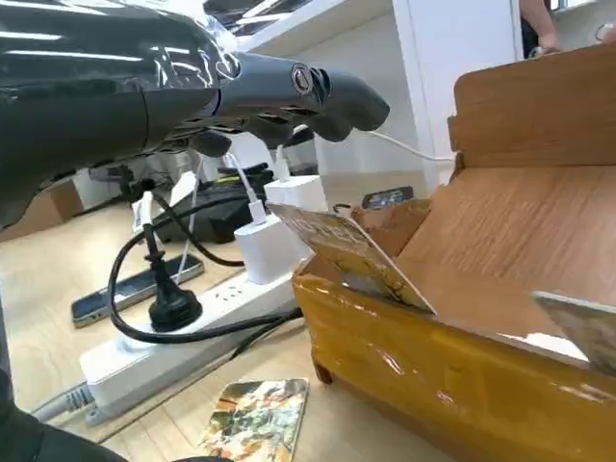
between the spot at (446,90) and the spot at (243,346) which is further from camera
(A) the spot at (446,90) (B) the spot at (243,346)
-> (A)
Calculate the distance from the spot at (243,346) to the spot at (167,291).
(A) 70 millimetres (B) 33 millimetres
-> (A)
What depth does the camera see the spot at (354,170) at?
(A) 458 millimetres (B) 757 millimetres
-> (B)
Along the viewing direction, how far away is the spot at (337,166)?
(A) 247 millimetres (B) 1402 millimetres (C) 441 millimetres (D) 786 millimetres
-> (D)
